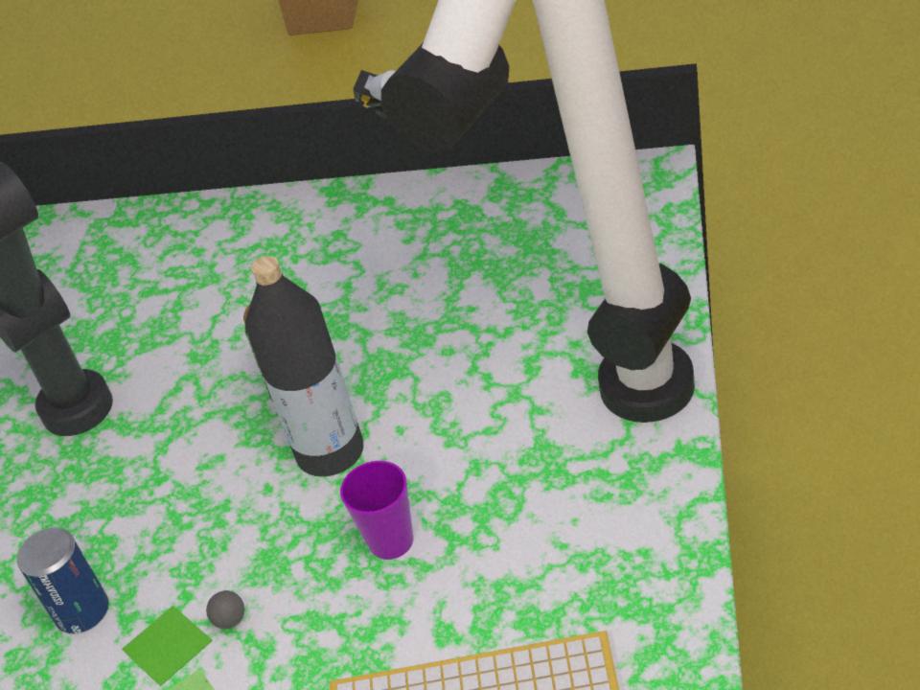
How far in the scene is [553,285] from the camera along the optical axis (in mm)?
1912

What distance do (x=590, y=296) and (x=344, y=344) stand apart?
1.100ft

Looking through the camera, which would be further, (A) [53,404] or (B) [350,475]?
(A) [53,404]

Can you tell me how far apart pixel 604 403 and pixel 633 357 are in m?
0.12

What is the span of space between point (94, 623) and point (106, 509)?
0.584ft

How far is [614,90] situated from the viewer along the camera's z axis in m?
1.44

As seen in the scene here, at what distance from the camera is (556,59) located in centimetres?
140.7

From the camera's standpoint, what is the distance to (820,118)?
328.5 centimetres

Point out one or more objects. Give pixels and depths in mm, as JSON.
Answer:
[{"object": "cup", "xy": [375, 494], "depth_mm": 1633}, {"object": "bottle", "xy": [302, 373], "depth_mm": 1611}]

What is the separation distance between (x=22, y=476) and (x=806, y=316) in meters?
1.64

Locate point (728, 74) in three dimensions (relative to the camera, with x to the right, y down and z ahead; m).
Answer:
(0.658, -0.663, 3.465)

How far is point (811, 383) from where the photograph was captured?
8.917ft

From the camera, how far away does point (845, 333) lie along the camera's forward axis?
2.80m

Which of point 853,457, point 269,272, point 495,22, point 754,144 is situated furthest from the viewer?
point 754,144

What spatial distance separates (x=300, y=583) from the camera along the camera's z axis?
162.8 centimetres

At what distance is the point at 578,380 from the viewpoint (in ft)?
5.84

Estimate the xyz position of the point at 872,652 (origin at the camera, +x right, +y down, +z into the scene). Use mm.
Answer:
(668, 497, 2293)

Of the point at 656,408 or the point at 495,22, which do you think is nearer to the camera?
the point at 495,22
